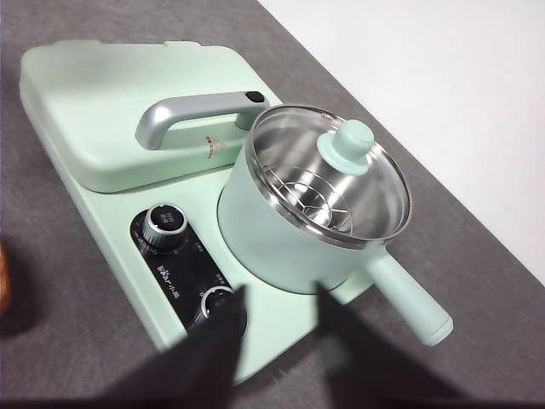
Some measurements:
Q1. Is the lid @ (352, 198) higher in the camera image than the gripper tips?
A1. yes

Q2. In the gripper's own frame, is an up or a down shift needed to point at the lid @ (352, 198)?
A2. down

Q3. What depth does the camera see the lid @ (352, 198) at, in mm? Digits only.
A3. 381

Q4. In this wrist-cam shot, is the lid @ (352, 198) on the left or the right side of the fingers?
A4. right

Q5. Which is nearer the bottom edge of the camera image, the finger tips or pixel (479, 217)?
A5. the finger tips

